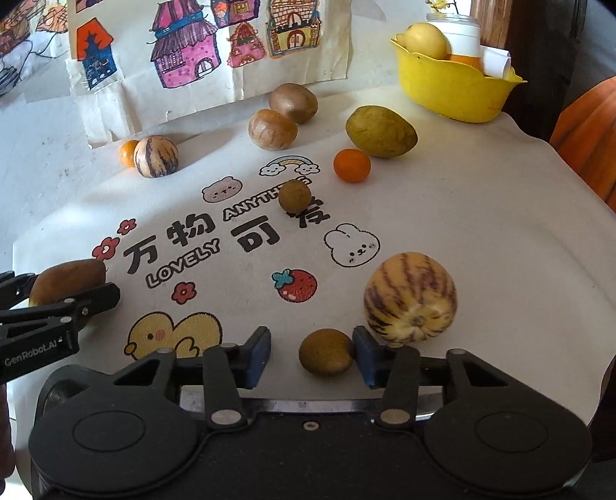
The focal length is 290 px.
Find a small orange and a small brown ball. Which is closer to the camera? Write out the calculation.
Small orange: at (129, 153), depth ≈ 26.6 cm
Small brown ball: at (295, 196), depth ≈ 22.1 cm
Comparison: 22.1 < 26.6
Closer: small brown ball
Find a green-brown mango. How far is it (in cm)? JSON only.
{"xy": [380, 132], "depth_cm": 24.9}
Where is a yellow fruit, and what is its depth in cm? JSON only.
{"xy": [426, 40], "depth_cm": 25.5}
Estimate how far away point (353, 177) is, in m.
0.249
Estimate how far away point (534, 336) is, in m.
0.161
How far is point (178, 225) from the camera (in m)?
0.231
